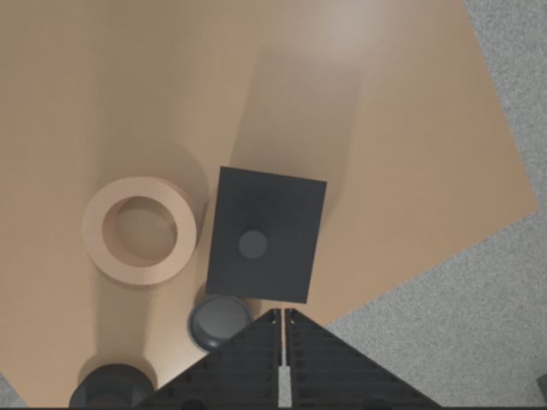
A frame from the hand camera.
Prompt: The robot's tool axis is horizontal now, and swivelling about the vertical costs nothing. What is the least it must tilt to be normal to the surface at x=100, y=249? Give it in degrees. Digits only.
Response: 90

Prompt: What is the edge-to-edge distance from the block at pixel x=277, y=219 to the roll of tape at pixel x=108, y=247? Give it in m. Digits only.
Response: 0.021

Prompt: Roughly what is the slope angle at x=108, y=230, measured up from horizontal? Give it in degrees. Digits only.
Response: 90

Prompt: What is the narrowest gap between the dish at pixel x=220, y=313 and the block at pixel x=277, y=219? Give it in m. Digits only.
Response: 0.023

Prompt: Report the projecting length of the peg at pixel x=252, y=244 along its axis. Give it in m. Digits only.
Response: 0.007

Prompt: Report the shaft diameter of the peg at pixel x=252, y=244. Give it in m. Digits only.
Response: 0.025

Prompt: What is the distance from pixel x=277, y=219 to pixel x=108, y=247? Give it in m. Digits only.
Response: 0.182

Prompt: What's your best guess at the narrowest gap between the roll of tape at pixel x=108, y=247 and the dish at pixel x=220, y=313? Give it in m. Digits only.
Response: 0.043

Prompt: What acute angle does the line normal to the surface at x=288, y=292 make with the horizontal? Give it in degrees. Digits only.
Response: 90

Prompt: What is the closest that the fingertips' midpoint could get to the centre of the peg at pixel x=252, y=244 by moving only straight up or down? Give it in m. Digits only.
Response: 0.015

